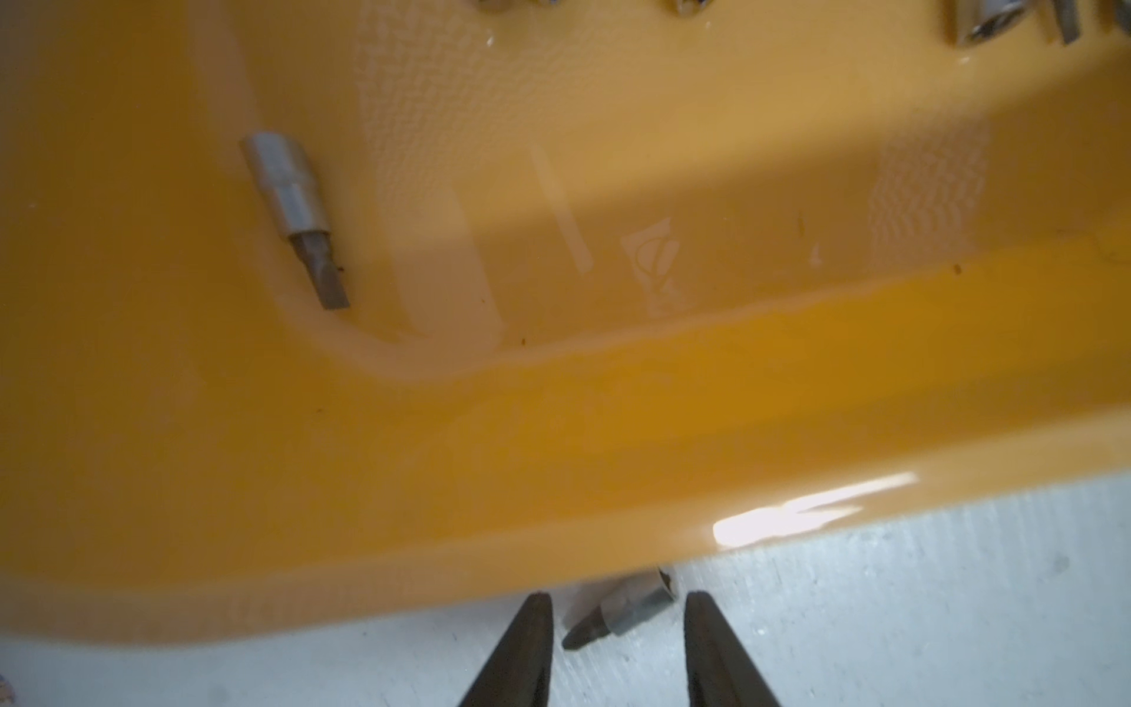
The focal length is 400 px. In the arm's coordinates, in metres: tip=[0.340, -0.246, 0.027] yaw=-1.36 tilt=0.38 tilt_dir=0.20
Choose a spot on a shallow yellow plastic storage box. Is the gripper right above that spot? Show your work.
Shallow yellow plastic storage box: at (732, 254)
Where the gripper would land: (584, 573)
Error right in the image ≈ 0.034 m
Error up in the image ≈ 0.074 m
Image right, in the arm's axes = (cos(yaw), sin(yaw)) = (cos(-1.36), sin(-1.36)) = (0.209, -0.978)
Image up, in the arm's axes = (-sin(yaw), cos(yaw)) = (0.978, 0.209)
Move = error right × image right + error up × image up = 0.034 × (0.209, -0.978) + 0.074 × (0.978, 0.209) = (0.079, -0.018) m
New position = tip + move = (0.340, -0.246) + (0.079, -0.018) = (0.419, -0.264) m
Distance to move = √(0.079² + (-0.018)²) = 0.081 m
Lined up (within 0.02 m)? 0.081 ≥ 0.02, so no
